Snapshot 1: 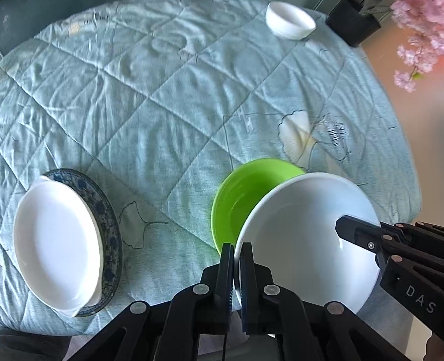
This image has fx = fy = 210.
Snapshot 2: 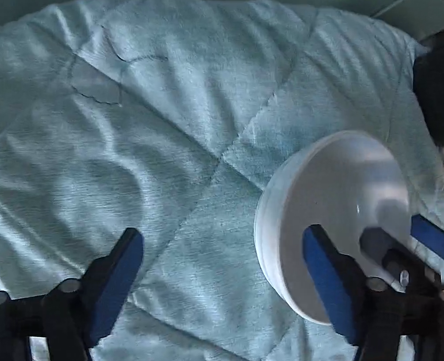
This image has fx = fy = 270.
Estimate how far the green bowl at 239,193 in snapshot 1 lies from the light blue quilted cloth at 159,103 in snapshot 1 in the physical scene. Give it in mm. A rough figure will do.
About 159 millimetres
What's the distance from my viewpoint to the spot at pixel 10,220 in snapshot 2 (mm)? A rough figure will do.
About 100 millimetres
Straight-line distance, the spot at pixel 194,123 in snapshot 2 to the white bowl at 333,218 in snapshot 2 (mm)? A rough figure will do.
About 95 millimetres
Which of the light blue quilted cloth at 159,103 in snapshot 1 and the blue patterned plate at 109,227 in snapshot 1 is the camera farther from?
The light blue quilted cloth
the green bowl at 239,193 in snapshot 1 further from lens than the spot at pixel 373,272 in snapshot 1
Yes
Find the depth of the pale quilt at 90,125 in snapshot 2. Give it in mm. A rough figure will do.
About 111 millimetres
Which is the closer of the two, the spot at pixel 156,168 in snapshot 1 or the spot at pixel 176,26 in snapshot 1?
The spot at pixel 156,168 in snapshot 1
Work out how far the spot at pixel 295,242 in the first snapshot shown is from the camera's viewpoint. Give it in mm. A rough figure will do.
About 135 millimetres
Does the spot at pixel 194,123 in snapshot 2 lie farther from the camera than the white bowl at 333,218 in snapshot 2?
No
